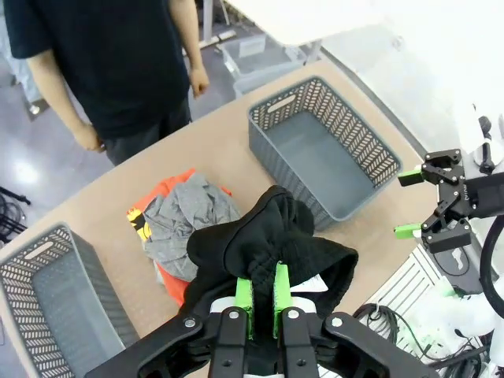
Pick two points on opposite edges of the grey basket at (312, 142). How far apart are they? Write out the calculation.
Actual size: about 24.3 cm
Edge pixels: (277, 182), (358, 113)
Apparent size = sqrt((358 - 277)^2 + (182 - 113)^2) = 106 px
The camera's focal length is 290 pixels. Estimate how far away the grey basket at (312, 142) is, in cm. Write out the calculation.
Depth = focal length * actual size / apparent size = 290 * 24.3 / 106 = 66.5 cm
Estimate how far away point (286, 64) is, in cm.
183.9
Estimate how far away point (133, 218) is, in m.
0.545
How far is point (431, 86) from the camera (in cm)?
142.1
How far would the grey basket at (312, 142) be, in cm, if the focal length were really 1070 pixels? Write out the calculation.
Depth = focal length * actual size / apparent size = 1070 * 24.3 / 106 = 245.3 cm
